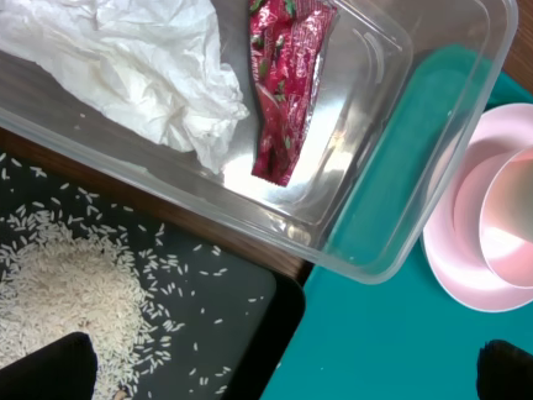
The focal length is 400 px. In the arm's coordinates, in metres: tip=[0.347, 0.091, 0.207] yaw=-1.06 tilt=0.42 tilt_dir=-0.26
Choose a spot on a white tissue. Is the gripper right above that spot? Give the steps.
White tissue: pixel (123, 43)
Spot straight below the gripper: (203, 216)
Offset right in the picture ≈ -0.046 m
Offset up in the picture ≈ 0.110 m
Picture right, in the arm's axes = (cos(yaw), sin(yaw)) = (cos(-1.06), sin(-1.06)) = (0.489, -0.872)
Picture up, in the arm's axes = (-sin(yaw), cos(yaw)) = (0.872, 0.489)
Move = offset right * picture right + offset up * picture up = -0.046 * (0.489, -0.872) + 0.110 * (0.872, 0.489) = (0.073, 0.094) m
Goal = tip + move = (0.347, 0.091) + (0.073, 0.094) = (0.420, 0.185) m
Distance to move = sqrt(0.073^2 + 0.094^2) = 0.119 m
Lined up (within 0.02 m)? 0.119 >= 0.02, so no
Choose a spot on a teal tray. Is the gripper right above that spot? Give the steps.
Teal tray: pixel (376, 373)
Spot straight below the gripper: (203, 216)
Offset right in the picture ≈ 0.152 m
Offset up in the picture ≈ -0.153 m
Picture right, in the arm's axes = (cos(yaw), sin(yaw)) = (cos(-1.06), sin(-1.06)) = (0.489, -0.872)
Picture up, in the arm's axes = (-sin(yaw), cos(yaw)) = (0.872, 0.489)
Move = offset right * picture right + offset up * picture up = 0.152 * (0.489, -0.872) + (-0.153) * (0.872, 0.489) = (-0.059, -0.207) m
Goal = tip + move = (0.347, 0.091) + (-0.059, -0.207) = (0.288, -0.116) m
Distance to move = sqrt((-0.059)^2 + (-0.207)^2) = 0.215 m
Lined up (within 0.02 m)? 0.215 >= 0.02, so no
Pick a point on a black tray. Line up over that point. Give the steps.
Black tray: pixel (244, 343)
Spot straight below the gripper: (203, 216)
Offset right in the picture ≈ 0.030 m
Offset up in the picture ≈ -0.106 m
Picture right, in the arm's axes = (cos(yaw), sin(yaw)) = (cos(-1.06), sin(-1.06)) = (0.489, -0.872)
Picture up, in the arm's axes = (-sin(yaw), cos(yaw)) = (0.872, 0.489)
Move = offset right * picture right + offset up * picture up = 0.030 * (0.489, -0.872) + (-0.106) * (0.872, 0.489) = (-0.078, -0.078) m
Goal = tip + move = (0.347, 0.091) + (-0.078, -0.078) = (0.269, 0.013) m
Distance to move = sqrt((-0.078)^2 + (-0.078)^2) = 0.110 m
Lined up already (within 0.02 m)? 0.110 >= 0.02, so no
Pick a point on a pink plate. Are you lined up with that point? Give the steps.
Pink plate: pixel (516, 126)
Spot straight below the gripper: (203, 216)
Offset right in the picture ≈ 0.269 m
Offset up in the picture ≈ 0.071 m
Picture right, in the arm's axes = (cos(yaw), sin(yaw)) = (cos(-1.06), sin(-1.06)) = (0.489, -0.872)
Picture up, in the arm's axes = (-sin(yaw), cos(yaw)) = (0.872, 0.489)
Move = offset right * picture right + offset up * picture up = 0.269 * (0.489, -0.872) + 0.071 * (0.872, 0.489) = (0.193, -0.200) m
Goal = tip + move = (0.347, 0.091) + (0.193, -0.200) = (0.540, -0.109) m
Distance to move = sqrt(0.193^2 + (-0.200)^2) = 0.278 m
Lined up (within 0.02 m)? 0.278 >= 0.02, so no
